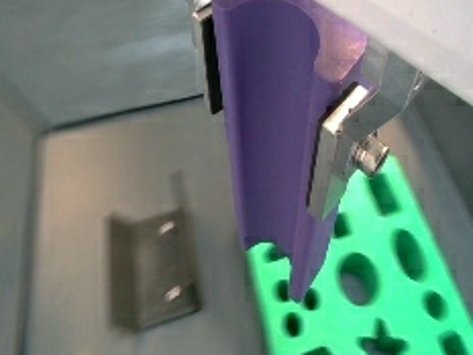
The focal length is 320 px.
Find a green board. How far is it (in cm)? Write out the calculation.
Location: (384, 327)
Endpoints: (268, 343), (443, 263)
Apparent size = sqrt((443 - 268)^2 + (343 - 263)^2) = 192 px
Physical size ≈ 23.0 cm
Distance = focal length * physical size / apparent size = 320 * 23.0 / 192 = 38.3 cm
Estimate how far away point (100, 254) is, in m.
0.45
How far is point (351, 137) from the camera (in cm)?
11.0
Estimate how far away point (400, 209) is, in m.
0.43
